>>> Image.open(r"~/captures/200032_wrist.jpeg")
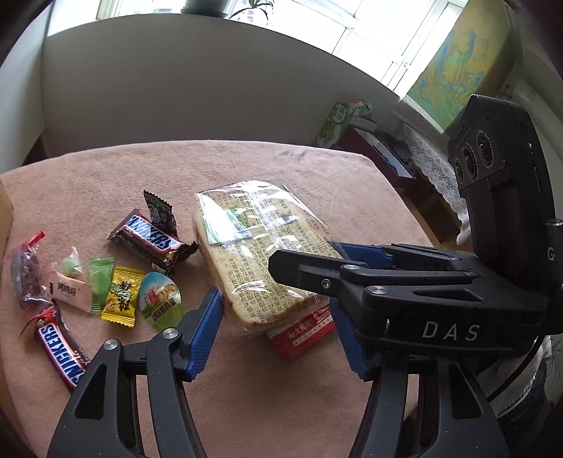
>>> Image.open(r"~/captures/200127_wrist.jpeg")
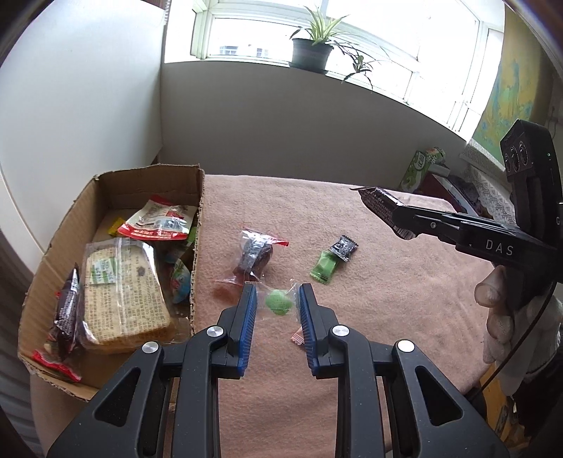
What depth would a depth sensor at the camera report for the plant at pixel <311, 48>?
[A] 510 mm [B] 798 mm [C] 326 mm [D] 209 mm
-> [A]
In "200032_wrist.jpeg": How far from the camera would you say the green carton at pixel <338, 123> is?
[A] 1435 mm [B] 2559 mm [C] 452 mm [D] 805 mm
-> [D]
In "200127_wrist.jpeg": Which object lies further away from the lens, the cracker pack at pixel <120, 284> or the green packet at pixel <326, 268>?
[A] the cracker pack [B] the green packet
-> [B]
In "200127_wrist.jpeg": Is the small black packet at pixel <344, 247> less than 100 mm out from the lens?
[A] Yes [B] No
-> [B]
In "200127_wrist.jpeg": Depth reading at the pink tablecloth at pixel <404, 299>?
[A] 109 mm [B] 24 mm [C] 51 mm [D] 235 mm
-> [D]
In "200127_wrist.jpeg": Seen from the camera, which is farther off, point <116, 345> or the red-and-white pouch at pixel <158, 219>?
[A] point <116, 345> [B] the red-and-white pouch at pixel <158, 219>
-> [B]
